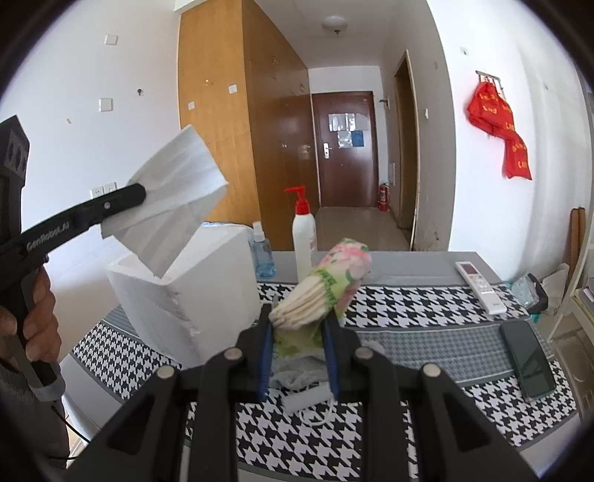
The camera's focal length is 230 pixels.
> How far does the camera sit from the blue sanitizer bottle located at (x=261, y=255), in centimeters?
50 cm
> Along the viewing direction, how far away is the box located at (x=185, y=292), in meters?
0.22 m
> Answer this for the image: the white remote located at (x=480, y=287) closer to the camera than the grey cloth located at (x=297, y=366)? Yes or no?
no
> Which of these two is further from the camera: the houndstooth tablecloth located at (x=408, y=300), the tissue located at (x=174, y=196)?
the houndstooth tablecloth
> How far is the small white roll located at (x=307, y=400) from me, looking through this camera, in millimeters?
224 mm
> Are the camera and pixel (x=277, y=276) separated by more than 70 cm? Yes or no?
no
